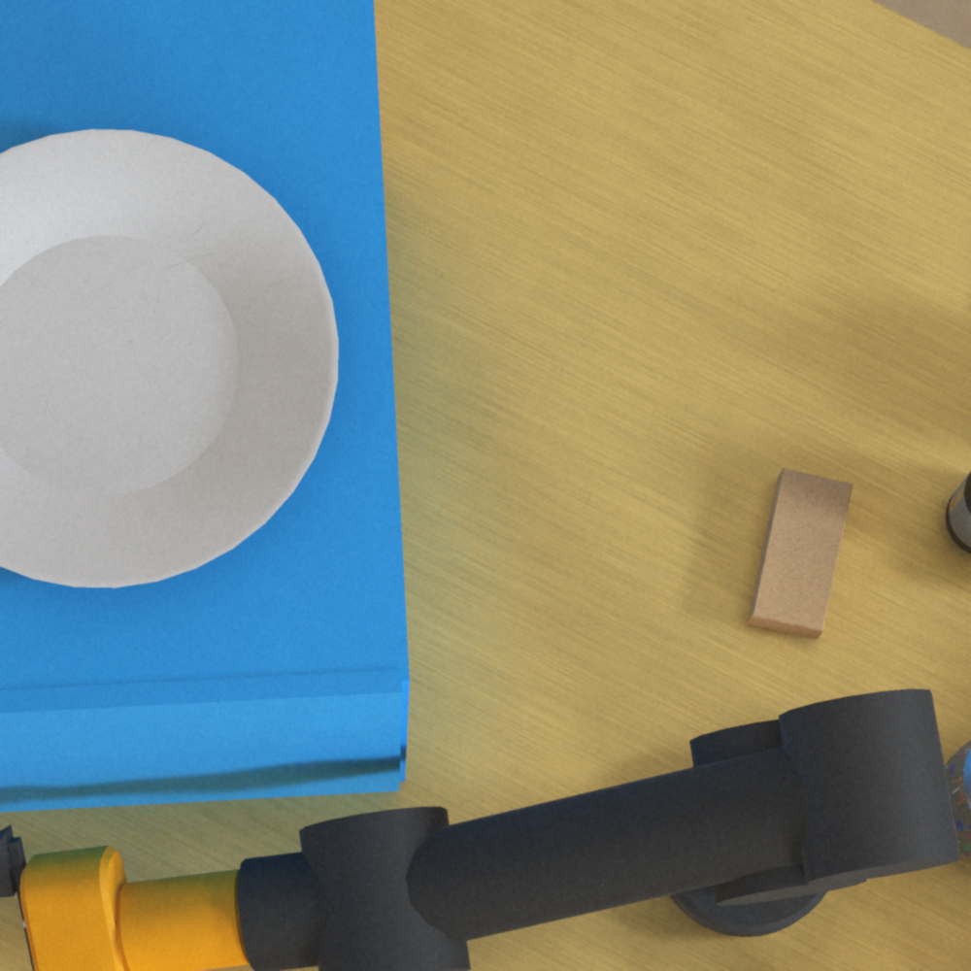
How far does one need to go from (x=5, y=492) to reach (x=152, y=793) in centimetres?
36.7

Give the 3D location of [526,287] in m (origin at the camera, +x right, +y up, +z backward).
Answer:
(0.023, 0.112, -2.112)

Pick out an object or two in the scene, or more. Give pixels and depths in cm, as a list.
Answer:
- plate (150, 357): 169.4 cm

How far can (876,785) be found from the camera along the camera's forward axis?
5.881 ft

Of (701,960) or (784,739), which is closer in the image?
(784,739)

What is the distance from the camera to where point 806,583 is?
205.3 cm

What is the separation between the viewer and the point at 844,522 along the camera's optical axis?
206.1 centimetres

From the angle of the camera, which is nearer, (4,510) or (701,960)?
(4,510)

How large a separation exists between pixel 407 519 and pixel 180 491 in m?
0.42

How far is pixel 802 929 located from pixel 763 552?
0.684 ft

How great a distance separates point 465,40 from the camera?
213.9cm

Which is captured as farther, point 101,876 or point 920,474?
point 920,474

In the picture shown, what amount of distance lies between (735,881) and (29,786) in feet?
1.22

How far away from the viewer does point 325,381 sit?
5.506 ft

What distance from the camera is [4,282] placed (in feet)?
5.58

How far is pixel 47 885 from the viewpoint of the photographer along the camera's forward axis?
190.6cm

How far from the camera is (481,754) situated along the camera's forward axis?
206.0 cm

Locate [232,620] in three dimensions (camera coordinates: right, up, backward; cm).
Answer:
(-11.3, -6.1, -167.6)
